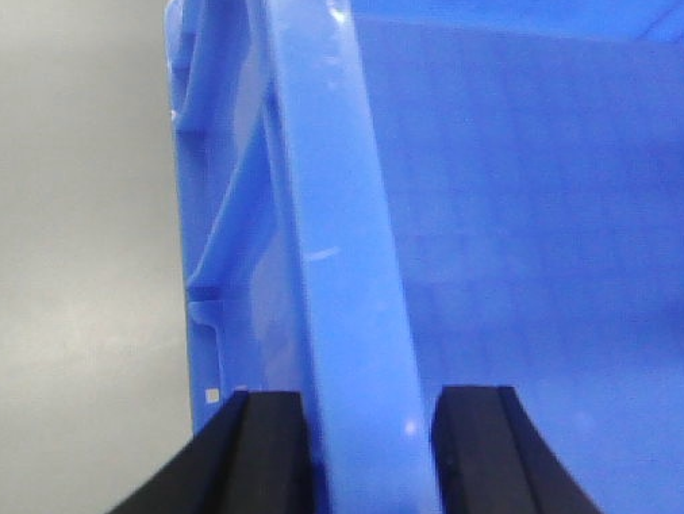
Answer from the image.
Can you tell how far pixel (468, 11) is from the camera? 330 mm.
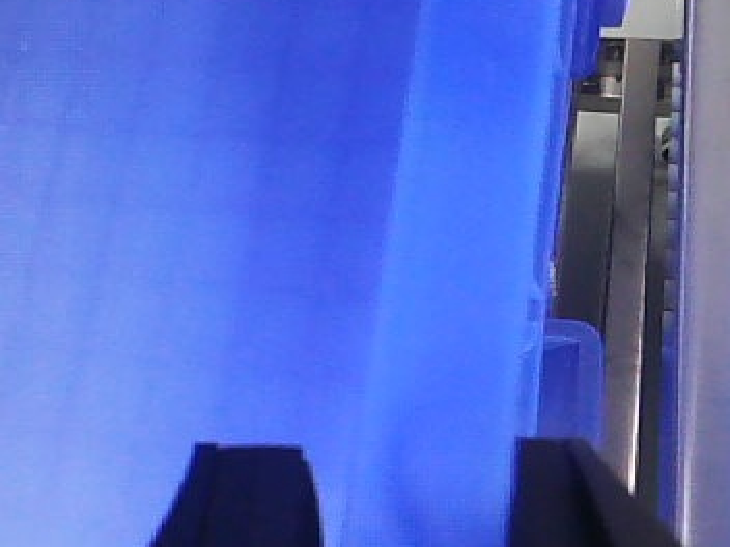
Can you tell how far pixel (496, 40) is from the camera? 150 mm.
